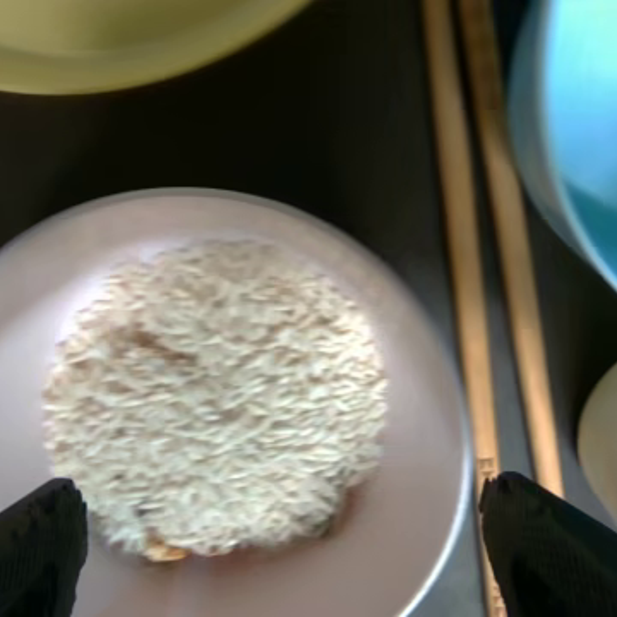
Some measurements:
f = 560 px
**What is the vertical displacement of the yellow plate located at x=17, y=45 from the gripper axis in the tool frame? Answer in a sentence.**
The up/down move of the end effector in its own frame that lines it up with the yellow plate is 7.1 centimetres up.

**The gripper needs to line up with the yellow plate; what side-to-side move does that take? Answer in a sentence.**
The side-to-side move that centers the gripper on the yellow plate is 6.6 centimetres to the left.

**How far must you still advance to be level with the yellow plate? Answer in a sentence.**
The remaining forward travel before the fingers are even with the yellow plate is 8.5 centimetres.

